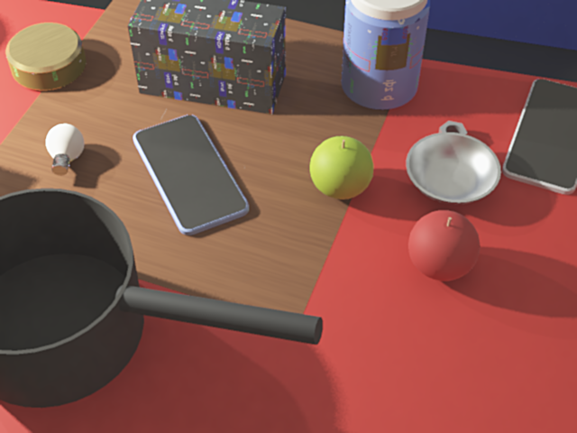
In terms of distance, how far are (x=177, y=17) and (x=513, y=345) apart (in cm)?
47.7

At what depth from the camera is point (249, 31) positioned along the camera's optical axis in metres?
0.937

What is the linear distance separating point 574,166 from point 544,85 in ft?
0.405

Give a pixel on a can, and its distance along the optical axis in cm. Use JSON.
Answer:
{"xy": [46, 56], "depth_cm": 100.6}

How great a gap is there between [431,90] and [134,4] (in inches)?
15.18

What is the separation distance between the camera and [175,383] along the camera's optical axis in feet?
2.590

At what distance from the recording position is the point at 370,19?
910mm

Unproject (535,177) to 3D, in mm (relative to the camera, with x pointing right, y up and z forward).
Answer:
(254, 40, 930)

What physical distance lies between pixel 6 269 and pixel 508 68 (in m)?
1.568

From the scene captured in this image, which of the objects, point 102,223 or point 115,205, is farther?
point 115,205

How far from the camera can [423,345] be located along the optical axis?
0.813 metres

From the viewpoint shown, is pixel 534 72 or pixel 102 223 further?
pixel 534 72

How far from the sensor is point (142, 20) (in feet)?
3.109

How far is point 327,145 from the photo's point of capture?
0.892 meters

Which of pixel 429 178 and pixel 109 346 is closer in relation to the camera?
pixel 109 346

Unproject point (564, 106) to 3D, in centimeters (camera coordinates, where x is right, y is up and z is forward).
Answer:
(30.5, 12.1, 99.5)

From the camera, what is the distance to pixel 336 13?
2.279 meters

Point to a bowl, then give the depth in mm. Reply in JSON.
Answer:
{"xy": [453, 168], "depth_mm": 943}

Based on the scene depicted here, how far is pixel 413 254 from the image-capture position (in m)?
0.835
